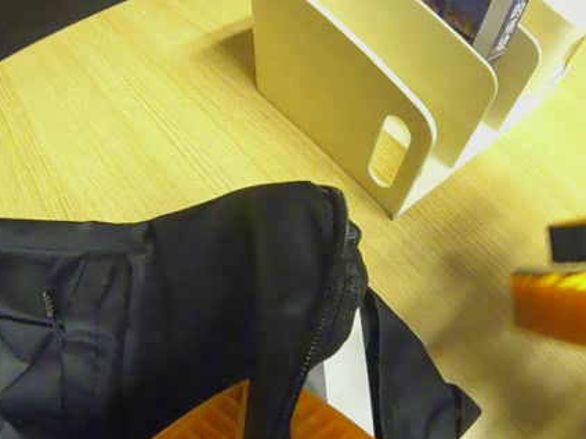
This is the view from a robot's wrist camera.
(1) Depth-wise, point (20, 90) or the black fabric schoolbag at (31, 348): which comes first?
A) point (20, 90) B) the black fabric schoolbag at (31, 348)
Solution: B)
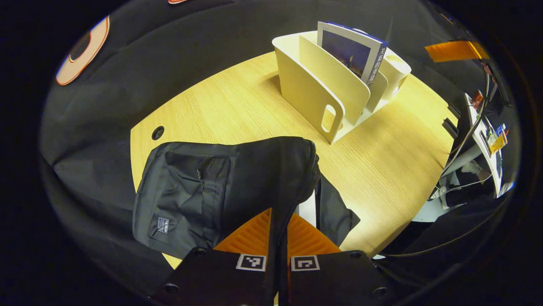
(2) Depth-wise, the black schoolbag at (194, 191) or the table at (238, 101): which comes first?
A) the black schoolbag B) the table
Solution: A)
